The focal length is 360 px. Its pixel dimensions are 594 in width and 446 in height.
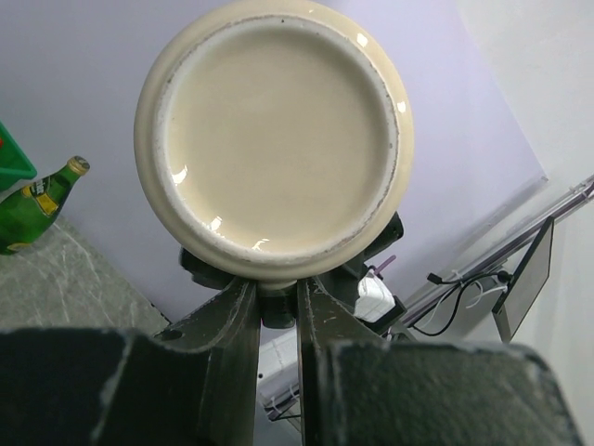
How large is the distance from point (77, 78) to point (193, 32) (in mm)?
762

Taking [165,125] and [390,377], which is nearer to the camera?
[390,377]

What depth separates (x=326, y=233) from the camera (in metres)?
0.109

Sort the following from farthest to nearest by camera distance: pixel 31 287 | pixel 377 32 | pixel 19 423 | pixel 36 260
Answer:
pixel 377 32
pixel 36 260
pixel 31 287
pixel 19 423

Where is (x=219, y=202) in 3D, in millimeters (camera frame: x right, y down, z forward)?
(-22, -7, 104)

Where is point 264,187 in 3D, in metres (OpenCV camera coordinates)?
(-0.009, -0.011, 0.105)

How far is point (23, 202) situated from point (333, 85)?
0.572m

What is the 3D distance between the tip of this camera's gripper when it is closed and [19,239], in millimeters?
554

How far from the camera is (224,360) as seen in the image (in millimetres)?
63

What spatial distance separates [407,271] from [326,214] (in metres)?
0.812

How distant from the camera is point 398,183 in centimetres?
10.9

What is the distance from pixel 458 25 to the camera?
28.90 inches

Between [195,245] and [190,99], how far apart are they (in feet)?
0.134

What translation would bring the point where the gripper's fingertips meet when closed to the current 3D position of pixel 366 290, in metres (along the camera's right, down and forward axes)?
(0.097, 0.066, 0.321)

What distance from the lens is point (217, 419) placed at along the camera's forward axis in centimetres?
6.5

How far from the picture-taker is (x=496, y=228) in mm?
859

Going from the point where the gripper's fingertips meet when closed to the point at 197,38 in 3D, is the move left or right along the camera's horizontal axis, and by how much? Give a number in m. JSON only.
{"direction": "left", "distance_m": 0.020}

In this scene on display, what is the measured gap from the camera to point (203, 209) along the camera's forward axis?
0.341 feet

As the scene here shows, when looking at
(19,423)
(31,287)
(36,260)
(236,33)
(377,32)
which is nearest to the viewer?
(19,423)

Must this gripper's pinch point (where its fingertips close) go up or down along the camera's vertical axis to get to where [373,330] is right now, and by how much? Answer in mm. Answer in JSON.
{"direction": "down", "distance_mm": 146}

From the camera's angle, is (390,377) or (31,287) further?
(31,287)

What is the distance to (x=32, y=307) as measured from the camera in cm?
52.4

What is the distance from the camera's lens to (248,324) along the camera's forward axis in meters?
0.091

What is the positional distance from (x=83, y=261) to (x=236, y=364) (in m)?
0.714

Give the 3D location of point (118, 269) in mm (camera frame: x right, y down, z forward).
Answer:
(-387, 97, 788)

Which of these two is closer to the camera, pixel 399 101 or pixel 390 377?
pixel 390 377

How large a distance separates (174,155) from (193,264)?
0.075m
